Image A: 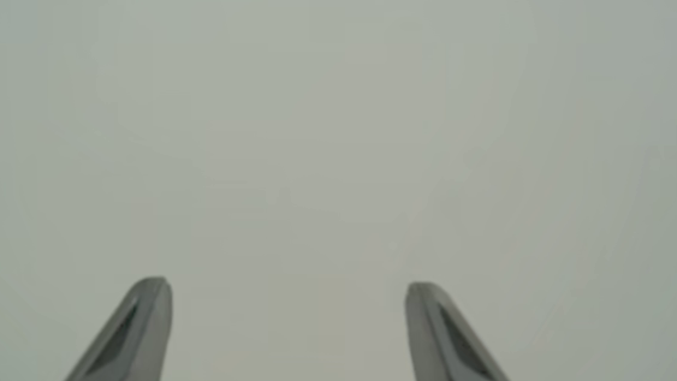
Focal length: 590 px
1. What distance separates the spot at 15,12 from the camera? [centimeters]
~40.1 cm.
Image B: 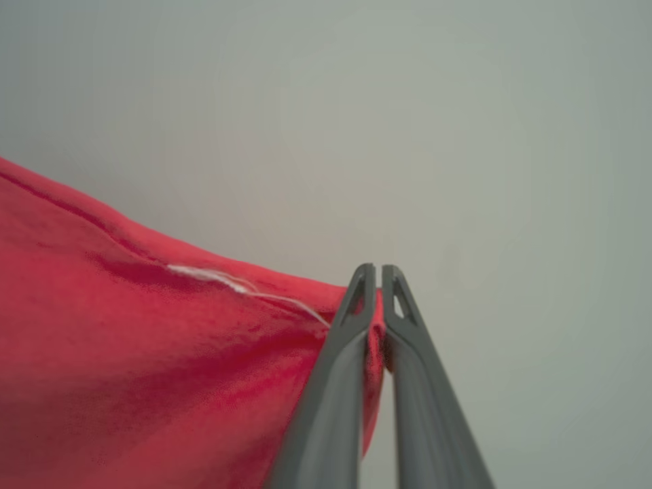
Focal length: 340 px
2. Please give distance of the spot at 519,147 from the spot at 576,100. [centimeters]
~7.7 cm.
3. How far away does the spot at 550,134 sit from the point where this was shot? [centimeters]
~31.9 cm.
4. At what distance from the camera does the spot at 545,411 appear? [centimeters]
~36.5 cm.
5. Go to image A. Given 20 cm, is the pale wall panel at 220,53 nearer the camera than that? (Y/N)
N.
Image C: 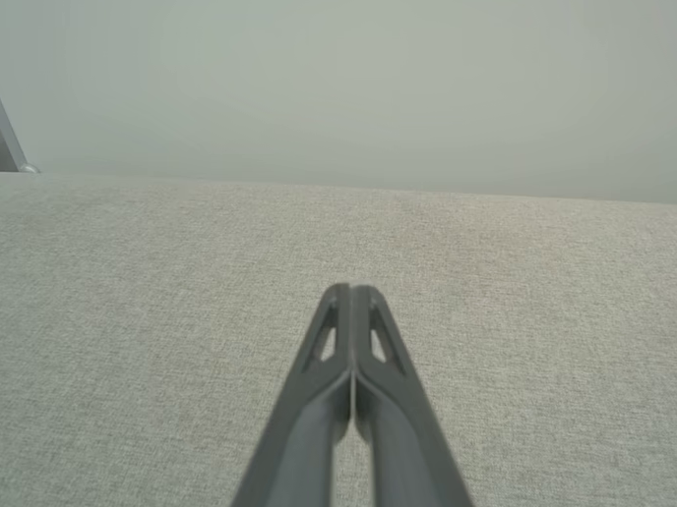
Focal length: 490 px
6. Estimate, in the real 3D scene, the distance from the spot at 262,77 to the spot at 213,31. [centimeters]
~7.1 cm.
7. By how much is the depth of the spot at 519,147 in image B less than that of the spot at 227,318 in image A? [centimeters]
10.1 cm.
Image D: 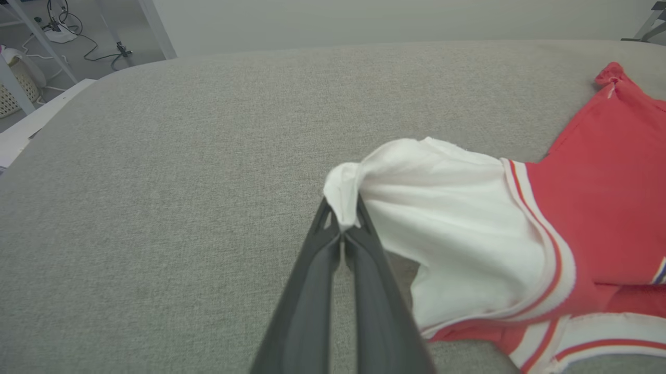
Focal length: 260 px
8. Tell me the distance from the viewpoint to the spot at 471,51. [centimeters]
~32.1 cm.
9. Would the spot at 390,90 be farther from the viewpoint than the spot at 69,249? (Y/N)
Y.
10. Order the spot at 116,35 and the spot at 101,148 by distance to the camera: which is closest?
The spot at 101,148.
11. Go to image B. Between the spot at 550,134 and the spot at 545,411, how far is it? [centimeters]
~31.9 cm.
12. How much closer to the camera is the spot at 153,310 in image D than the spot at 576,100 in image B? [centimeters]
17.2 cm.
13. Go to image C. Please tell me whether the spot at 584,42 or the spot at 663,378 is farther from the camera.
The spot at 584,42.
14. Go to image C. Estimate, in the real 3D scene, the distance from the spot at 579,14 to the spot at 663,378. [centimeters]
~38.2 cm.
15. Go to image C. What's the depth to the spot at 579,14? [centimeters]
~47.3 cm.
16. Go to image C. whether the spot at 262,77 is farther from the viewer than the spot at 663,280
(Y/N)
Y.
